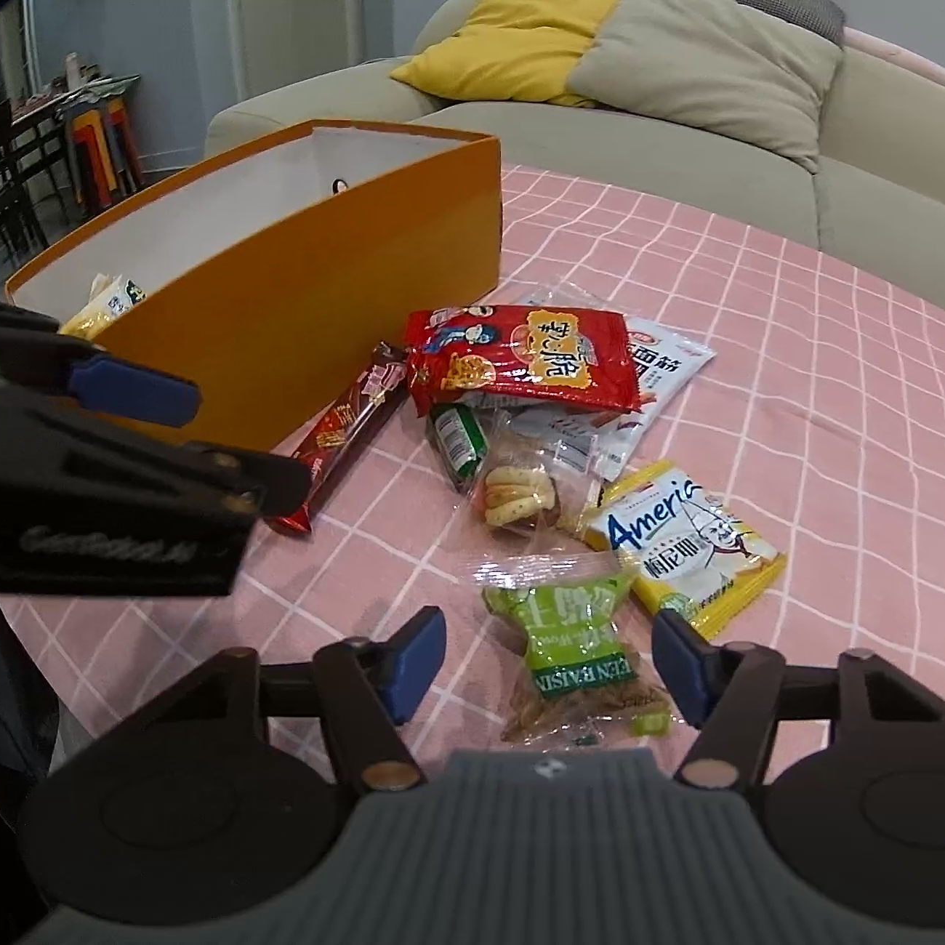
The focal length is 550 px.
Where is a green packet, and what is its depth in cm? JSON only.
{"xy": [581, 671], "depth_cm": 16.5}
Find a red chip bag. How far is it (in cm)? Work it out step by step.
Position in the image: (485, 355)
Edges: (409, 361), (631, 358)
Span in the image = √((631 - 409)² + (361 - 358)²) = 222 px
Real span ≈ 11.3 cm
Distance = focal length · real span / span in the image = 550 · 11.3 / 222 = 28.0 cm
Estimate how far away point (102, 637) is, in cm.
18.7
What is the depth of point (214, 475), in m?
0.089
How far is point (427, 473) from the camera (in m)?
0.261
